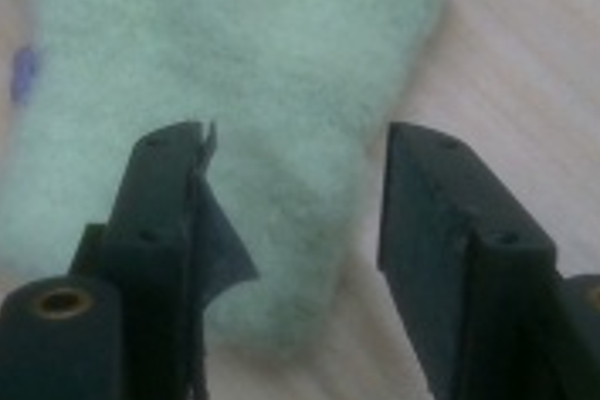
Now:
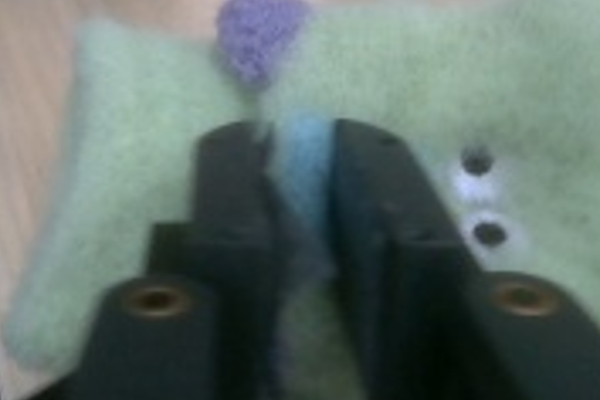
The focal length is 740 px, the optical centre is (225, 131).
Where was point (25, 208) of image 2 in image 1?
out of view
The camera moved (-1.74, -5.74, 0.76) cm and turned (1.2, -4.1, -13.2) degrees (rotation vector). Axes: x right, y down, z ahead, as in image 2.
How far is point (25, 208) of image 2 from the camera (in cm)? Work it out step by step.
Same point in image 1: out of view, so can't triangulate
Estimated depth ≈ 15.7 cm
